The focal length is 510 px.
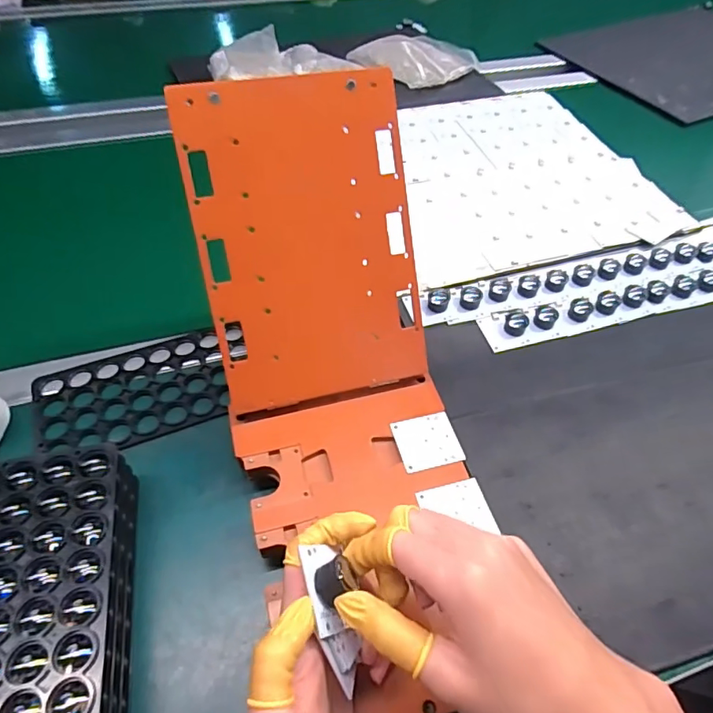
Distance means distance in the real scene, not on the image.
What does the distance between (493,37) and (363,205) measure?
1263mm

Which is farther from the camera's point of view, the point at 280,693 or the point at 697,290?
the point at 697,290

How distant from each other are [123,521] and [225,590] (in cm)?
8.7

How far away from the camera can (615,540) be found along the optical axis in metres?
0.38

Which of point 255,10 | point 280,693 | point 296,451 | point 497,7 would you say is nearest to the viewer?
point 280,693

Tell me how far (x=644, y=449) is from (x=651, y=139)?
64.9 centimetres

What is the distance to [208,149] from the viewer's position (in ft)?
1.15

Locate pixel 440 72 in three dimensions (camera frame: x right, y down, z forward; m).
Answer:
(0.137, -0.465, 0.834)

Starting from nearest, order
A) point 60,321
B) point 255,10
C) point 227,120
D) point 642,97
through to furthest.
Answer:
point 227,120, point 642,97, point 60,321, point 255,10

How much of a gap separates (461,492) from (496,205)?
1.327 feet

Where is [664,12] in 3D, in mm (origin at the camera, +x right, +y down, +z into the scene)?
(715, -799, 1185)

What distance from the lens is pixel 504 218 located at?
0.62 metres

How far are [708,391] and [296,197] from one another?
0.41 m

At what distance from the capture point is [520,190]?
2.149 ft

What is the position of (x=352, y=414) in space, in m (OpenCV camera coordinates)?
(-0.003, 0.047, 0.412)

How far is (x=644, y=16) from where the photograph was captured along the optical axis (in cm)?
120.9

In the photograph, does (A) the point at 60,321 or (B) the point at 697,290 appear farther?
(A) the point at 60,321

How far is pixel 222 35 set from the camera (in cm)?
118.0

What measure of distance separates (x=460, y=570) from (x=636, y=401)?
12.46 inches

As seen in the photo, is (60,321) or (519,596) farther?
(60,321)

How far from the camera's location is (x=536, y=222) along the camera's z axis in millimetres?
618

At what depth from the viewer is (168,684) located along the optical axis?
1.058 feet

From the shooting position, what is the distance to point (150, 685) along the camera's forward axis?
32.1 centimetres
